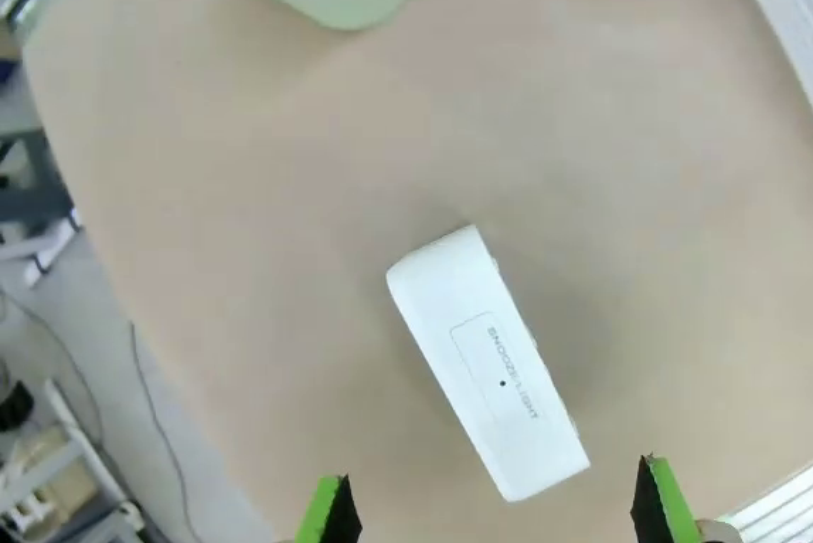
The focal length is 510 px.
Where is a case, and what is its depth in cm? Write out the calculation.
Location: (489, 359)
Endpoints: (426, 244), (548, 488)
Apparent size = √((548 − 426)² + (488 − 244)²) = 273 px
Physical size ≈ 13.2 cm
Depth = focal length × physical size / apparent size = 510 × 13.2 / 273 = 24.7 cm
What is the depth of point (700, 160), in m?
0.267
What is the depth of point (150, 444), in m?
1.375
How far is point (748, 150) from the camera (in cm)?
26.2
